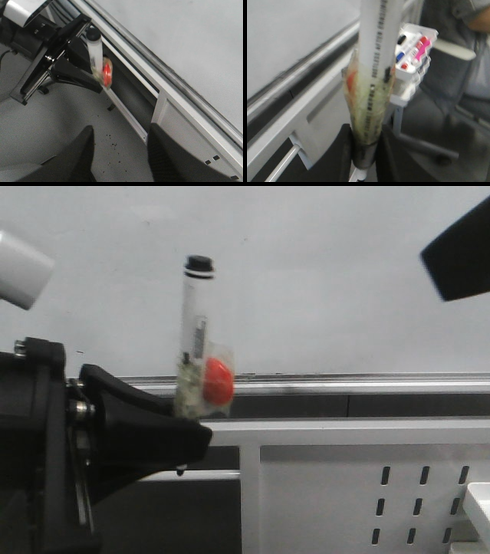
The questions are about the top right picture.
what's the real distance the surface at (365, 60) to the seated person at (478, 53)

0.545 meters

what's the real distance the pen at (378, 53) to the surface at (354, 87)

0.018 meters

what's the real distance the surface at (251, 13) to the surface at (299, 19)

0.046 meters

